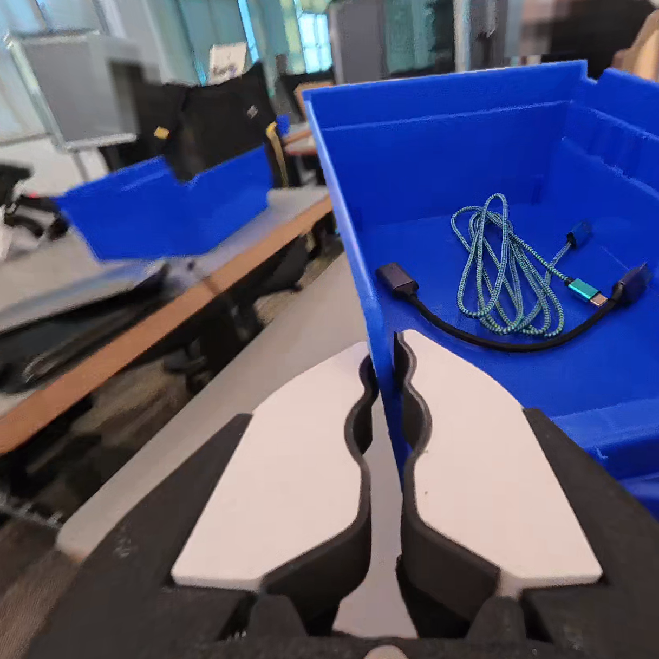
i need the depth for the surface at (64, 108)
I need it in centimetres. 167.7
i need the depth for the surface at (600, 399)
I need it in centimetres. 19.8
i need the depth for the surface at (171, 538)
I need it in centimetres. 6.9
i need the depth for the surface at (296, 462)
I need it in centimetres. 8.1
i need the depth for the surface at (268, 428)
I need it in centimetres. 9.1
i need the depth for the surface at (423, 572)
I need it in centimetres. 6.7
